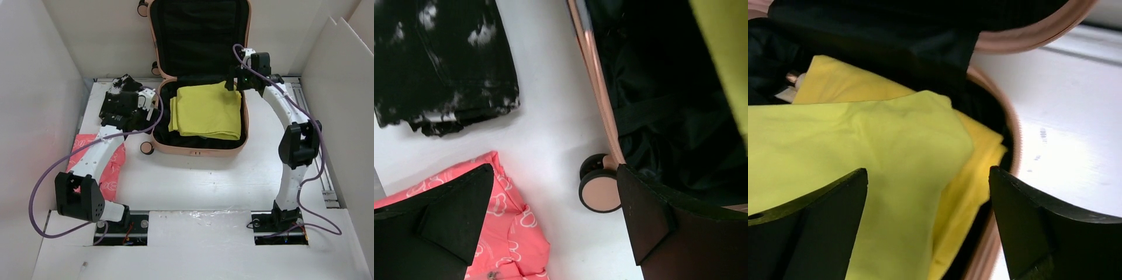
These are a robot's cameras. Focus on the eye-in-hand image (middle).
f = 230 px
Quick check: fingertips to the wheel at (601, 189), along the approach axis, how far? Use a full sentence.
Looking down the gripper's axis, the fingertips are behind the wheel at (601, 189) by 3.6cm.
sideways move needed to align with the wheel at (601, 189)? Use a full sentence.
The lateral offset of the wheel at (601, 189) from the gripper fingertips is 4.8cm right.
